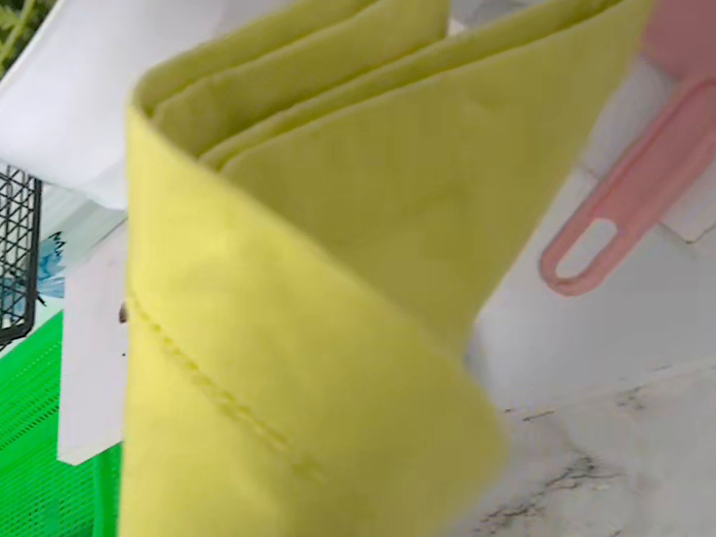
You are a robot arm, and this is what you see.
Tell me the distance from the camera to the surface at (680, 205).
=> 26.6 centimeters
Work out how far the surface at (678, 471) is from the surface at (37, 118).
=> 34.7 centimeters
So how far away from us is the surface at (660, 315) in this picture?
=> 40.7 centimeters
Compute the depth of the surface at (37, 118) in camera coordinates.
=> 18.1 centimeters
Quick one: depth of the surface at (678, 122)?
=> 27.2 centimeters
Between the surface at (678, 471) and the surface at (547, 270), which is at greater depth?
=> the surface at (678, 471)
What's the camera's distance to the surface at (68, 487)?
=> 61.0 centimeters
